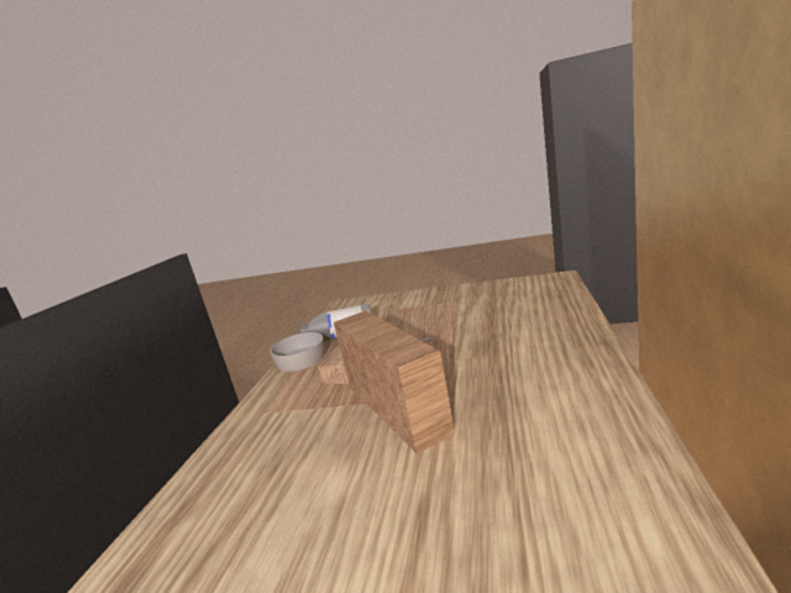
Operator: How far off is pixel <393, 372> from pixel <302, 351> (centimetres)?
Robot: 37
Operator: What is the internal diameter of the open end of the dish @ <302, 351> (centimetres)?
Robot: 9
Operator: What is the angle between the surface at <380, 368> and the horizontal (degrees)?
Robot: 90
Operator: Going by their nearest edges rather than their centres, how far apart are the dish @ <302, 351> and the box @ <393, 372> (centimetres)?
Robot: 12
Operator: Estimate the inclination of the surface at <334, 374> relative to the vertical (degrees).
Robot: 0
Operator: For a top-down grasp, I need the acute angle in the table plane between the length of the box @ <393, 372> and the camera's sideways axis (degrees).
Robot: 62
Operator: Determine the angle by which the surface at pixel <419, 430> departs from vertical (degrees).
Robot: 1
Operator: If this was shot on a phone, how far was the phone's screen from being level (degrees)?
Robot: 72
